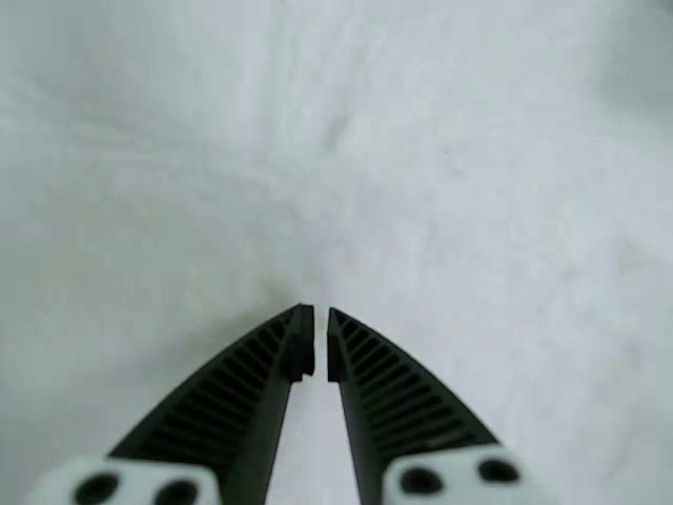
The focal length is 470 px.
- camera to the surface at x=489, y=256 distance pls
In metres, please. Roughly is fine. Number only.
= 0.14
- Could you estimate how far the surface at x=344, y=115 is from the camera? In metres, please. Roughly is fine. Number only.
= 0.14
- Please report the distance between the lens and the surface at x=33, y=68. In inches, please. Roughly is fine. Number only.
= 5
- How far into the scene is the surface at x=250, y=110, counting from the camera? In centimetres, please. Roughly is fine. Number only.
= 14
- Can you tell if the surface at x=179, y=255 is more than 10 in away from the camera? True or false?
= false
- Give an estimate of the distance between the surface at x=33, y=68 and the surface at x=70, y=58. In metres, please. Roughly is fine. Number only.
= 0.01
